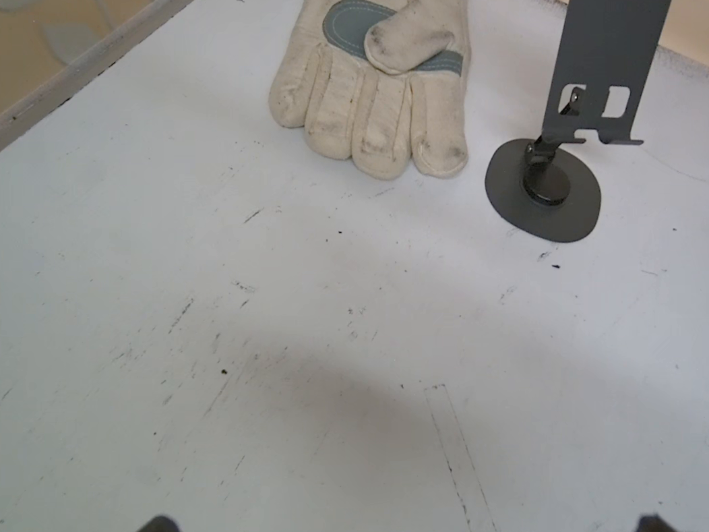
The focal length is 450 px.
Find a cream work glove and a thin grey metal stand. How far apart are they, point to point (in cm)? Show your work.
Cream work glove: pixel (379, 85), depth ≈ 31.4 cm
Thin grey metal stand: pixel (615, 23), depth ≈ 23.8 cm
Gap across the image ≈ 12.9 cm
Depth gap = 31.4 - 23.8 = 7.6 cm
Total distance = sqrt(gap across the image^2 + depth gap^2) = sqrt(12.9^2 + 7.6^2) = 15.0 cm
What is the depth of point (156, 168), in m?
0.275
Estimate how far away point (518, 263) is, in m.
0.284
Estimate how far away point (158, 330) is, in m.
0.231
